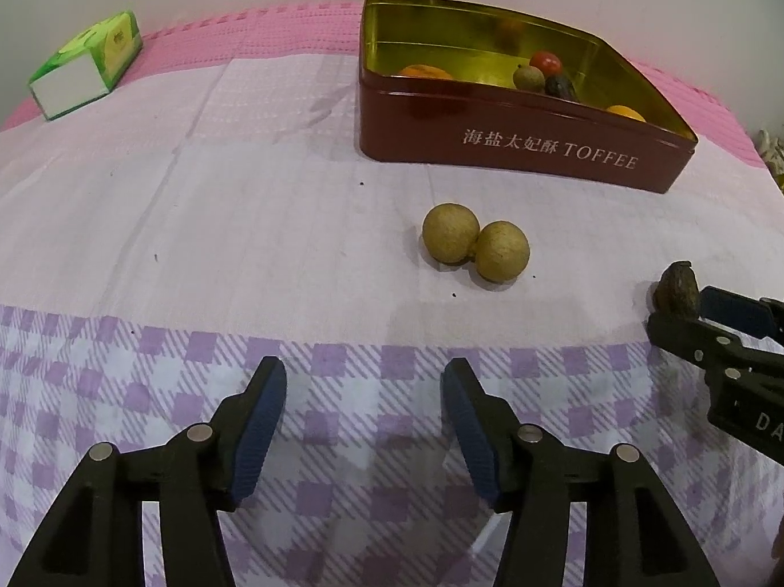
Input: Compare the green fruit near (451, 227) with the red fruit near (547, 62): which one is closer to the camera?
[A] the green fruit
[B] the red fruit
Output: [A] the green fruit
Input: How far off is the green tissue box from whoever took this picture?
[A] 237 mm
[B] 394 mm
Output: [A] 237 mm
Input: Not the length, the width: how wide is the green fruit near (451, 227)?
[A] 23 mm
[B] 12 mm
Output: [A] 23 mm
